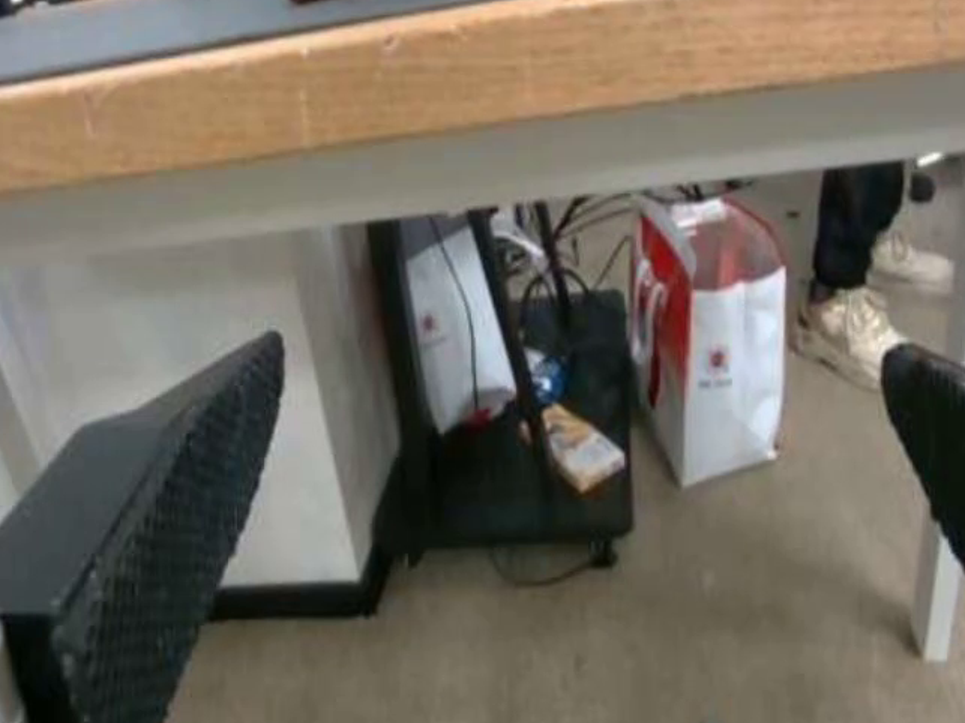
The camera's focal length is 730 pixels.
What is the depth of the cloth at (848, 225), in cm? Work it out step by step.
True span ≈ 12.8 cm
Opposite edges: (819, 222), (884, 229)
Span in pixels = √((884 - 819)² + (229 - 222)²) = 65 px
Depth = focal length · true span / span in pixels = 730 · 12.8 / 65 = 143.8 cm
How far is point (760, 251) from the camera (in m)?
1.228
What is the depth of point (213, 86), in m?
0.211
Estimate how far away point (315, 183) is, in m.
0.241
